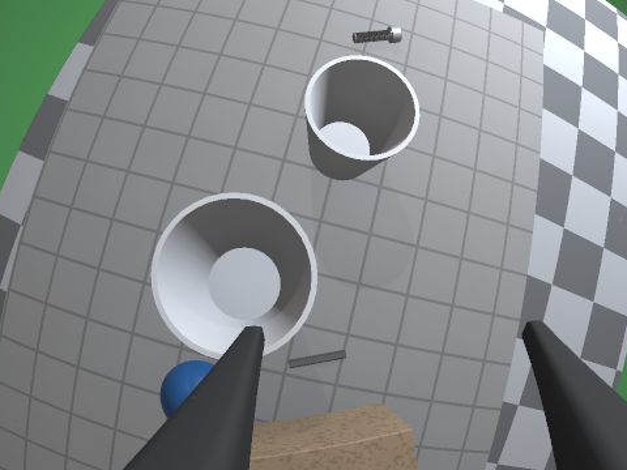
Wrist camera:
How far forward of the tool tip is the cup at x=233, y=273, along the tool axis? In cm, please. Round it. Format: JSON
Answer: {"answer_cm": 15}
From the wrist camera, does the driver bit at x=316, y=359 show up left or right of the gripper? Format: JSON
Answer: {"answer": "left"}
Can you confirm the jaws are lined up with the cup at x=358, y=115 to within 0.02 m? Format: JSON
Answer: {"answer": false}
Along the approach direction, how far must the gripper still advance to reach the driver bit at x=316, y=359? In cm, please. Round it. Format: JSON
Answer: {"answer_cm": 11}
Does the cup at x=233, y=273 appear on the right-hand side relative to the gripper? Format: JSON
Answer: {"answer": false}
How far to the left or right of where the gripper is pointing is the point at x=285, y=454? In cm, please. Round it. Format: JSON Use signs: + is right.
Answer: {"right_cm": -5}
